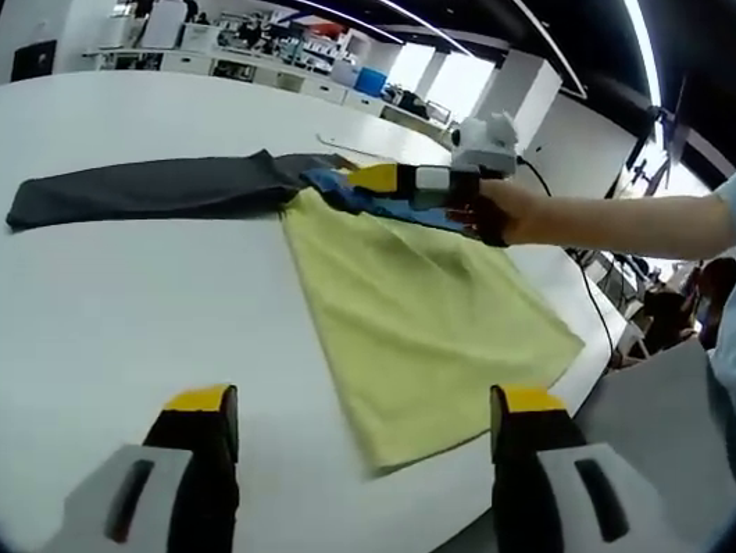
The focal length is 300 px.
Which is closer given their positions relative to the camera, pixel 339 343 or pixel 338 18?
pixel 339 343

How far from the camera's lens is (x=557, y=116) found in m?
3.822

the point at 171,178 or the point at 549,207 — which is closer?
the point at 171,178

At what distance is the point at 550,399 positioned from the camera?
0.091 meters

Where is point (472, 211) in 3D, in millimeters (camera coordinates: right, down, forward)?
(121, -73, 317)

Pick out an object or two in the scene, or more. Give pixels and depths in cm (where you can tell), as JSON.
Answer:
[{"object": "garment", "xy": [415, 314], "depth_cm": 24.1}, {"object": "bench", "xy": [84, 314]}]

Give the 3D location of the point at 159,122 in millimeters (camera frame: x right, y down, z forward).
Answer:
(-326, -236, 322)

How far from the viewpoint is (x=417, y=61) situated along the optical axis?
5.442m

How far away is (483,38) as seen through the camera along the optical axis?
3.580 metres

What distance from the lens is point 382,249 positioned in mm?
294

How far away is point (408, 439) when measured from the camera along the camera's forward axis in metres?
0.153

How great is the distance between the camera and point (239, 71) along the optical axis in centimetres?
347.0

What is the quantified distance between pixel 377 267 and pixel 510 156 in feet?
0.617

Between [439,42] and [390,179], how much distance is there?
7.126 meters

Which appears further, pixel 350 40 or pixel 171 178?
pixel 350 40

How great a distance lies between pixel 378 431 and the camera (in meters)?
0.151

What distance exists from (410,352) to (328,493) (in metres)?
0.118

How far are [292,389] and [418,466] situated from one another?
3.38 inches
